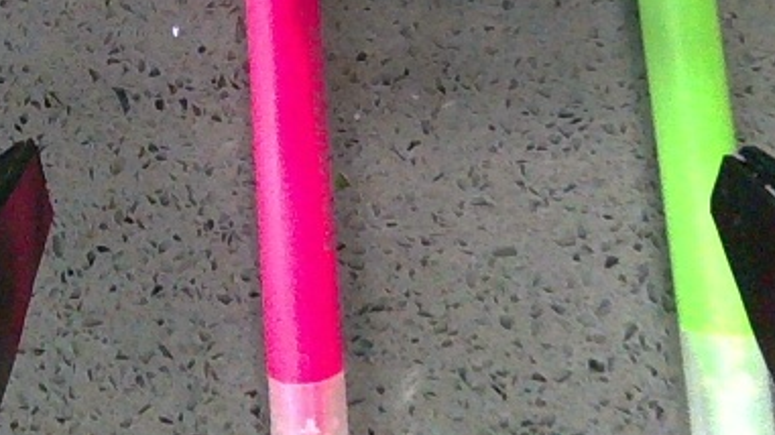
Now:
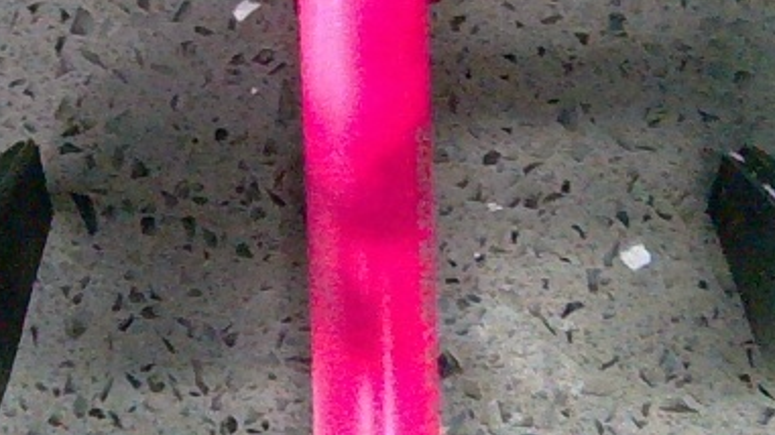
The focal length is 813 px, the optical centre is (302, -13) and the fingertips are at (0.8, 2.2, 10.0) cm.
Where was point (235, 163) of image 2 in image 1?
[210, 66]
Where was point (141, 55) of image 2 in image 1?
[155, 5]
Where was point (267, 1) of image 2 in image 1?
out of view
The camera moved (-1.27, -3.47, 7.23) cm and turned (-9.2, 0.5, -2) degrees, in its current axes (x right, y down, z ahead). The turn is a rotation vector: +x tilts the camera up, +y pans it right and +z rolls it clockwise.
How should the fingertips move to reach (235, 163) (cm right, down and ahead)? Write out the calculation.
In image 1: (210, 66)
Lens distortion: small
With the camera's turn undone = (210, 66) rotated by (9.2, -0.5, 2) degrees = (203, -68)
Parallax in y = -68 − 163 = -231 px
Pixels from centre = -68 − (-13) = -55 px
Depth = (focal length × move down − pixels from centre × move ahead) ÷ parallax = (813 × (-3.47) − (-55) × 7.23) ÷ (-231) = (-2821.11 − (-397.65)) ÷ (-231) = -2423.46 ÷ (-231) = 10.5 cm
Right of the camera = (x − centre x) × depth ÷ focal length = (235 − 302) × 10.5 ÷ 813 = -0.9 cm
Down from the camera = (y − centre y) × depth ÷ focal length = (163 − (-13)) × 10.5 ÷ 813 = 2.3 cm
From the fingertips = (right, down, depth) − fingertips = (-0.9, 2.3, 10.5) − (0.8, 2.2, 10.0) = (-1.7, 0.1, 0.5) cm
Is that point where the fingertips would close? yes
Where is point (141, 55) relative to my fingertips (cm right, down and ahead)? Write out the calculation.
In image 1: (155, 5)
Lens distortion: small
With the camera's turn undone = (155, 5) rotated by (9.2, -0.5, 2) degrees = (148, -132)
Parallax in y = -132 − 55 = -187 px
Pixels from centre = -132 − (-13) = -119 px
Depth = (focal length × move down − pixels from centre × move ahead) ÷ parallax = (813 × (-3.47) − (-119) × 7.23) ÷ (-187) = (-2821.11 − (-860.37)) ÷ (-187) = -1960.74 ÷ (-187) = 10.5 cm
Right of the camera = (x − centre x) × depth ÷ focal length = (141 − 302) × 10.5 ÷ 813 = -2.1 cm
Down from the camera = (y − centre y) × depth ÷ focal length = (55 − (-13)) × 10.5 ÷ 813 = 0.9 cm
From the fingertips = (right, down, depth) − fingertips = (-2.1, 0.9, 10.5) − (0.8, 2.2, 10.0) = (-2.9, -1.3, 0.5) cm
Is that point where the fingertips would close? maybe
